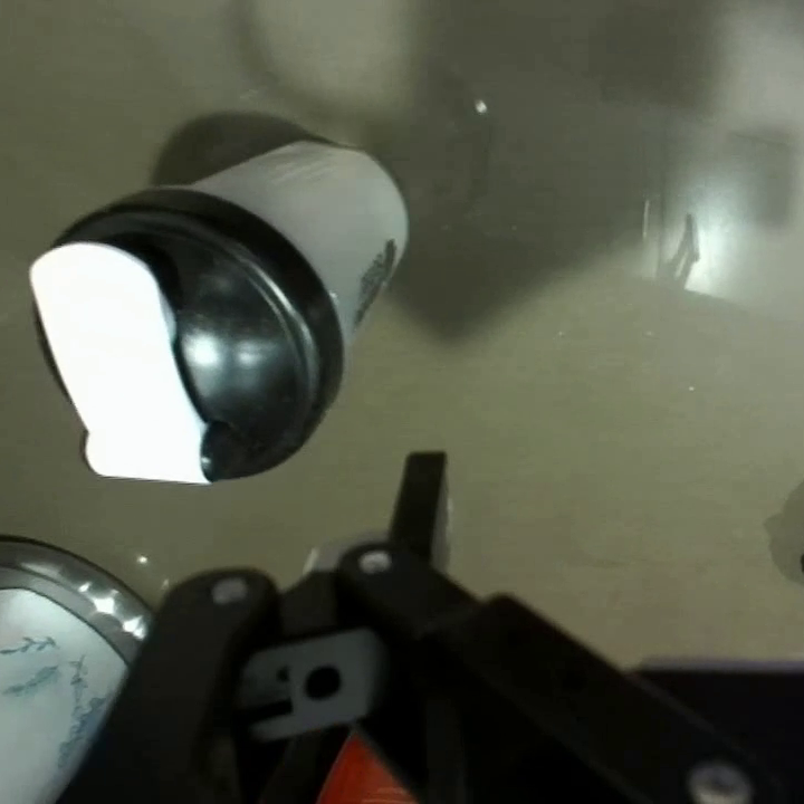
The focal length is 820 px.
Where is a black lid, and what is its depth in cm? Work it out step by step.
Pixel: (241, 286)
Endpoints: (143, 191), (304, 441)
Size in the image = √((304 − 143)² + (441 − 191)²) = 297 px
Real size ≈ 8.8 cm
Distance from the camera = focal length × real size ÷ size in the image = 820 × 8.8 ÷ 297 = 24.3 cm
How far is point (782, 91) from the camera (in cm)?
32.0
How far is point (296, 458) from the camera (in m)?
0.457
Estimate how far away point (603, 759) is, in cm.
7.2
